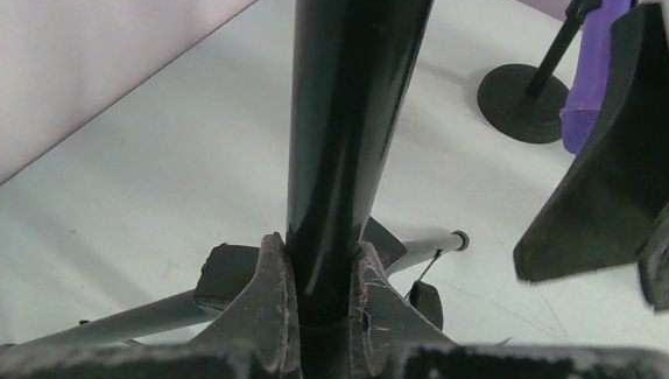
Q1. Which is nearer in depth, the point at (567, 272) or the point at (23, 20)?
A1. the point at (567, 272)

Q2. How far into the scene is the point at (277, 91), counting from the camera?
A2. 547 mm

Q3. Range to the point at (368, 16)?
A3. 65 mm

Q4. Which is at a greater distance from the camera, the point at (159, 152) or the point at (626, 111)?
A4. the point at (159, 152)

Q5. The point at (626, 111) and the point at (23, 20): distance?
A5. 423 mm

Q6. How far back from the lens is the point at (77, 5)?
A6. 425 mm

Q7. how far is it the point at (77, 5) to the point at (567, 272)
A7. 433 mm

